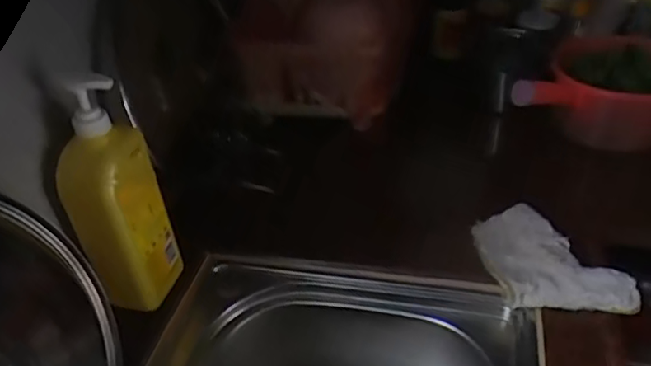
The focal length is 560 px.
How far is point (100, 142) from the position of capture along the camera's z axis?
56.4cm

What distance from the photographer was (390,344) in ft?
2.36

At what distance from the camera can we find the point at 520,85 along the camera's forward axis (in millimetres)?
751

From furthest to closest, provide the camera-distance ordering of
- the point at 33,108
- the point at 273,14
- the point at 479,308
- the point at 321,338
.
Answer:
the point at 273,14, the point at 321,338, the point at 479,308, the point at 33,108

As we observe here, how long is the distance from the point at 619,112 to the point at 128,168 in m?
0.67

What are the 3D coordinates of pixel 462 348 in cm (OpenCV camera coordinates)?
(16.6, 20.0, 67.7)

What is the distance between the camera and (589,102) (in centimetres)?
79.3

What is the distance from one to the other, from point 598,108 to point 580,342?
36.8 cm

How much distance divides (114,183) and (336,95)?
19.59 inches

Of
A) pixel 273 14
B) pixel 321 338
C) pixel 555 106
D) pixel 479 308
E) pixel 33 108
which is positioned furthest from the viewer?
pixel 273 14

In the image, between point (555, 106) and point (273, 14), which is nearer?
point (555, 106)

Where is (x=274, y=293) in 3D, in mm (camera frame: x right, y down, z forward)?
(-63, 138, 696)

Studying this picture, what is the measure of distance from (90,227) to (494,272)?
46.6cm

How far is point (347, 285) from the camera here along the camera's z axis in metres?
0.71

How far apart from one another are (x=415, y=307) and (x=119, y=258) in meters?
0.35

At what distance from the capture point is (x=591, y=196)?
984 mm

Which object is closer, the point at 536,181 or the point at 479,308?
the point at 479,308

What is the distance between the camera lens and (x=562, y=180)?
973 mm

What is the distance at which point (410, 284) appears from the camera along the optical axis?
683 mm

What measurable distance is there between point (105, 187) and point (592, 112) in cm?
66.5

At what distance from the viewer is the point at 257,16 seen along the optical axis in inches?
37.51

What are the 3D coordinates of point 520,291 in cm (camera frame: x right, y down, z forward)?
(22.3, 12.4, 64.0)

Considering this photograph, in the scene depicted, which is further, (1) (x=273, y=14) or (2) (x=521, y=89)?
(1) (x=273, y=14)
